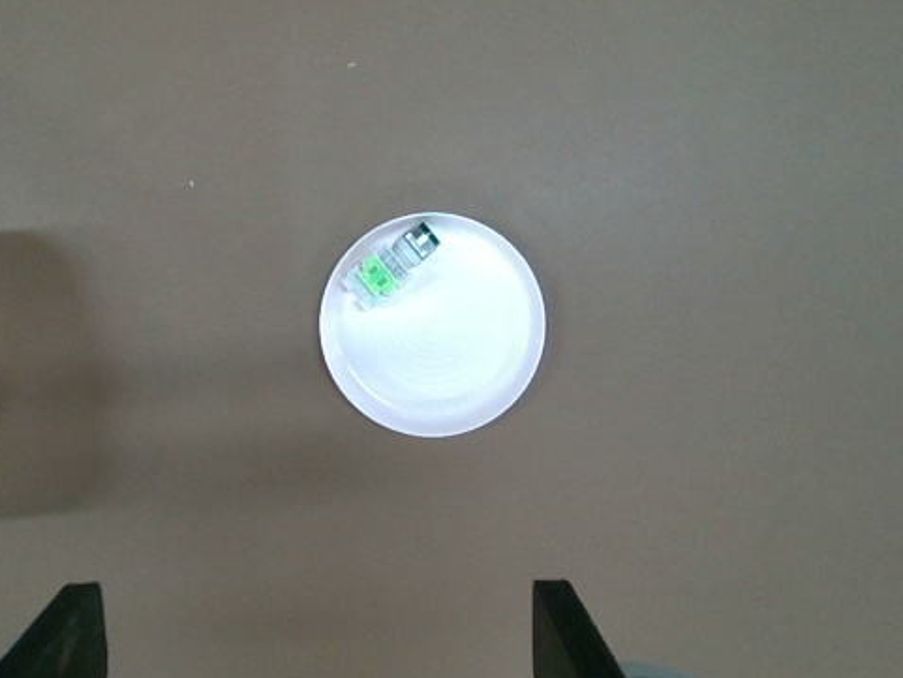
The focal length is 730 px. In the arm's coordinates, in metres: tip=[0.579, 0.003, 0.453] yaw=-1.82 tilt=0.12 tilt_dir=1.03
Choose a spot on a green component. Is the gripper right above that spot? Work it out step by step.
Green component: pixel (383, 275)
Going straight down, the gripper lands at: (409, 354)
Gap right in the picture: about -0.019 m
Gap up in the picture: about 0.066 m
Picture right, in the arm's axes = (cos(yaw), sin(yaw)) = (cos(-1.82), sin(-1.82)) = (-0.247, -0.969)
Picture up, in the arm's axes = (-sin(yaw), cos(yaw)) = (0.969, -0.247)
Move = gap right * picture right + gap up * picture up = -0.019 * (-0.247, -0.969) + 0.066 * (0.969, -0.247) = (0.069, 0.002) m
New position = tip + move = (0.579, 0.003) + (0.069, 0.002) = (0.648, 0.005) m
Distance to move = sqrt(0.069^2 + 0.002^2) = 0.069 m
Lined up (within 0.02 m)? 0.069 >= 0.02, so no
